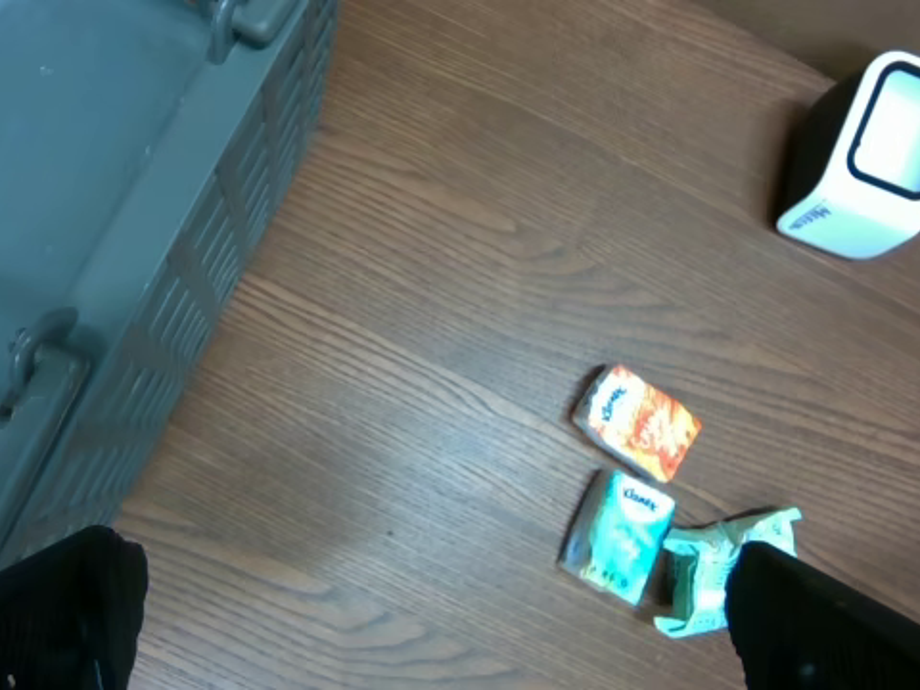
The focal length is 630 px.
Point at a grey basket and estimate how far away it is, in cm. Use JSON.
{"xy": [60, 137], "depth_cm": 39.3}
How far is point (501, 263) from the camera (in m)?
0.45
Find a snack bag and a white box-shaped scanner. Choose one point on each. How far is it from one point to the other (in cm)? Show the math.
Snack bag: at (641, 424), depth: about 42.1 cm
White box-shaped scanner: at (882, 131), depth: about 43.5 cm
Offset in the image plane: about 27.1 cm
Depth offset = 43.5 - 42.1 = 1.4 cm
Distance = sqrt(offset in the image plane^2 + depth offset^2) = sqrt(27.1^2 + 1.4^2) = 27.1 cm
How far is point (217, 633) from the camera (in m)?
0.39
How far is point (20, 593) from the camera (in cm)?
7.2
